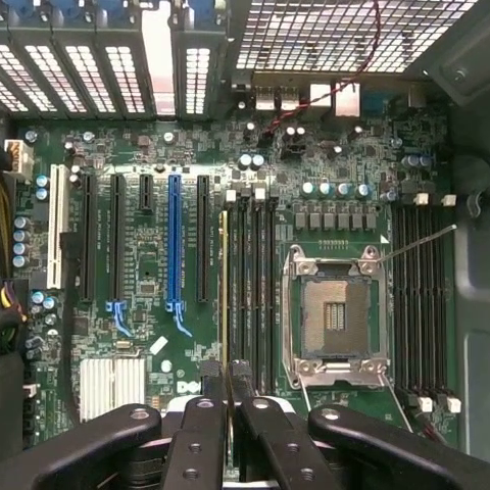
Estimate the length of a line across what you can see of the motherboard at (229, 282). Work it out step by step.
Actual size ≈ 30.5 cm
Endpoints: (29, 288), (452, 276)
Apparent size = sqrt((452 - 29)^2 + (288 - 276)^2) = 423 px
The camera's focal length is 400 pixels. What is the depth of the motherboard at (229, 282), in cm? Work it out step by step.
Distance = focal length * actual size / apparent size = 400 * 30.5 / 423 = 28.8 cm
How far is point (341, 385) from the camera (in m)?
0.288
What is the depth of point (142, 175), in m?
0.284
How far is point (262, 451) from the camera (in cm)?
8.8
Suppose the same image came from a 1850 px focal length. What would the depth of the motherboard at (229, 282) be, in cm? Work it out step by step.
Distance = focal length * actual size / apparent size = 1850 * 30.5 / 423 = 133.4 cm
